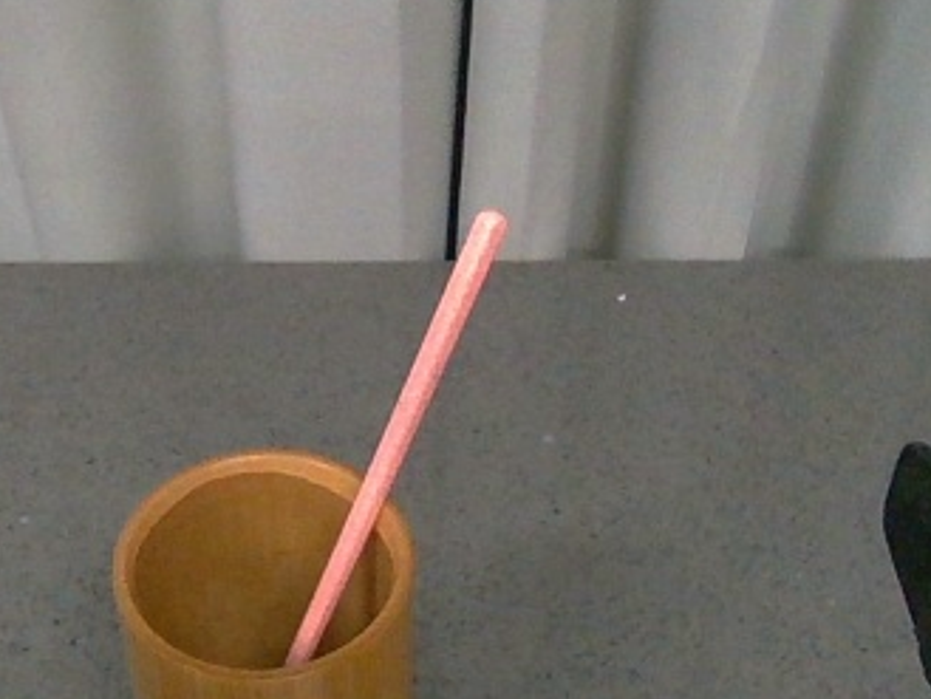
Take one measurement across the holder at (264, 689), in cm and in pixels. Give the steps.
True size ≈ 7.3 cm
Edges: (128, 667), (408, 667)
Size in pixels = 408 - 128 = 280 px
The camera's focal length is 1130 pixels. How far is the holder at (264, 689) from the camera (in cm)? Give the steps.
Depth = focal length * true size / size in pixels = 1130 * 7.3 / 280 = 29.5 cm
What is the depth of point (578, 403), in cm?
55.7
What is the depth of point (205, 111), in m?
0.660
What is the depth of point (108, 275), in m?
0.668
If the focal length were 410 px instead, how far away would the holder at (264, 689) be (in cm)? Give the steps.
Depth = focal length * true size / size in pixels = 410 * 7.3 / 280 = 10.7 cm
